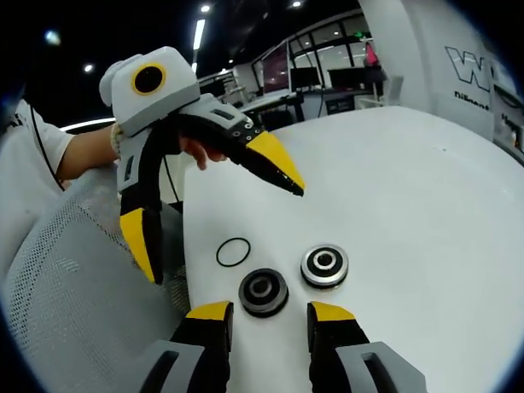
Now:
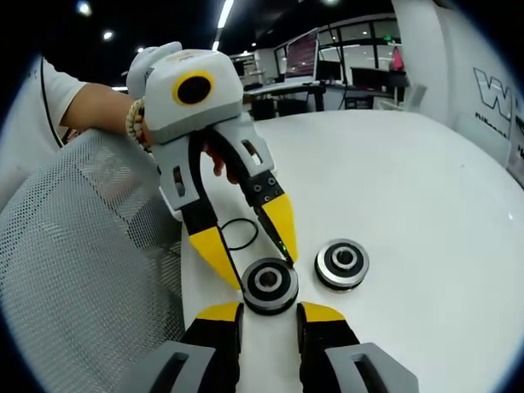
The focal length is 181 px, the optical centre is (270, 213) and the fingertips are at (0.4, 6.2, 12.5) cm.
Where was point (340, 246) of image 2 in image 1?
[320, 251]
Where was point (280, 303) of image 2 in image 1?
[273, 305]
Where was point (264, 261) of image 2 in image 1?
[256, 272]
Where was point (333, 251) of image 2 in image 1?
[314, 255]
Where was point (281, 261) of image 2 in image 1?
[270, 270]
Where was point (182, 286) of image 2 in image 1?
[191, 306]
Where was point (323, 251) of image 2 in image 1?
[305, 256]
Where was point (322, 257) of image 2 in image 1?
[305, 262]
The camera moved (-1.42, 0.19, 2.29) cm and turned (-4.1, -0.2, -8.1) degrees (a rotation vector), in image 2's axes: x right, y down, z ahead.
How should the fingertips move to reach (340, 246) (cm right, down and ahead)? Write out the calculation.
Match in image 1: (320, 251)
Lens distortion: too large to triangulate
Depth ~ 13.3 cm
Right of the camera ~ 5.6 cm
Down from the camera ~ 2.6 cm
Offset = (right, down, depth) - fingertips = (5.6, 2.6, 13.3) - (0.4, 6.2, 12.5) = (5.2, -3.6, 0.8) cm
Would closing now pinch that exact spot? no
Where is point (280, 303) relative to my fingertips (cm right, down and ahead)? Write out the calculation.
Match in image 1: (273, 305)
Lens distortion: too large to triangulate
Depth ~ 10.9 cm
Right of the camera ~ 0.7 cm
Down from the camera ~ 5.9 cm
Offset = (right, down, depth) - fingertips = (0.7, 5.9, 10.9) - (0.4, 6.2, 12.5) = (0.3, -0.3, -1.6) cm
Would closing now pinch that exact spot? yes
